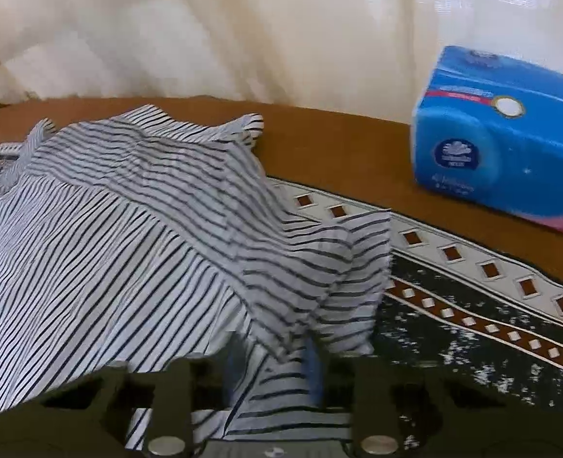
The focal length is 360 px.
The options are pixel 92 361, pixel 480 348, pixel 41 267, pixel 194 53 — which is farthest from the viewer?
pixel 194 53

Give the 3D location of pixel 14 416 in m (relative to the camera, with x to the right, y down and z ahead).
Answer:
(-0.052, 0.035, 0.049)

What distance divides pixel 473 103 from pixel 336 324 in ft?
0.409

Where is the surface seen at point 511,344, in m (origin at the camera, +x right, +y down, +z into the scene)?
(0.105, 0.050, 0.134)

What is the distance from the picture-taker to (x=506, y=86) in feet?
0.502

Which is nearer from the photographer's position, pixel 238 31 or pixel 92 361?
pixel 92 361

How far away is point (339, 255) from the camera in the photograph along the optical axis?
0.178m

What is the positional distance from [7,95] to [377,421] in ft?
2.956

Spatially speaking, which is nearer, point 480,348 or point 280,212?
point 480,348

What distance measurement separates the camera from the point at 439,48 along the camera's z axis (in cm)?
20.0

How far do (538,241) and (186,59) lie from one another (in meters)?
0.326

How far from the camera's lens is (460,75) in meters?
0.165

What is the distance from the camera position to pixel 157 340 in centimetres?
17.5

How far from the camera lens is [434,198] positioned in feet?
0.620

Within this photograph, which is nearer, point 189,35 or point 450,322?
point 450,322

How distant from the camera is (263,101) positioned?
31.5 centimetres

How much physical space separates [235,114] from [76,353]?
219 millimetres

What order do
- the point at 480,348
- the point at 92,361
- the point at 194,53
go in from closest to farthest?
the point at 480,348, the point at 92,361, the point at 194,53

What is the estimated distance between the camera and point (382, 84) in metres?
0.245

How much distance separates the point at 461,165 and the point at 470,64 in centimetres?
6.5

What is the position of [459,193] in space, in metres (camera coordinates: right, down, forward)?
(0.095, -0.020, 0.177)

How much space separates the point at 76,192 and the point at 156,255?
13.1 centimetres

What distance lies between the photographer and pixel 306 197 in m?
0.214
